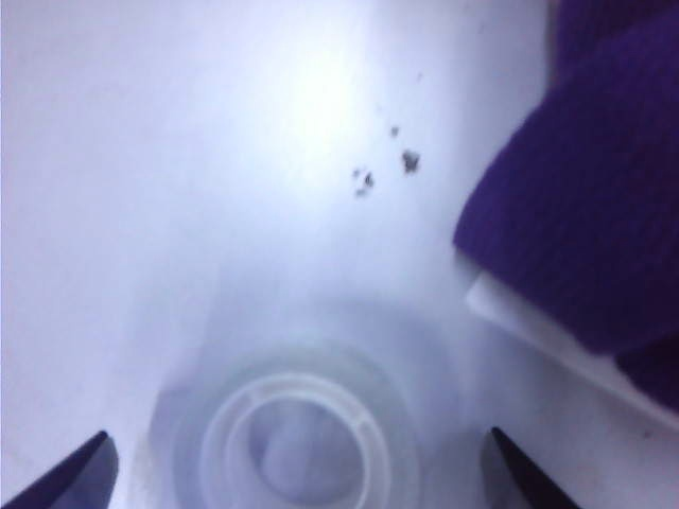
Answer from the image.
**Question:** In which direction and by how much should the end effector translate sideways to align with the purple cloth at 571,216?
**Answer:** Right: 1.5 in.

